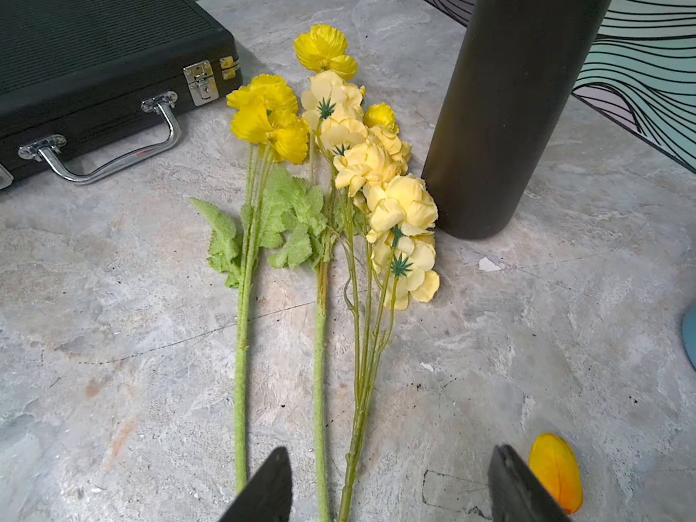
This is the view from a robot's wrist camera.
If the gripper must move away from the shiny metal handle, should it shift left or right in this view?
right
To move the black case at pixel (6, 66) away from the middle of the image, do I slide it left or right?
left
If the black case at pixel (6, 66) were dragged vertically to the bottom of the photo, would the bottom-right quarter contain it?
no
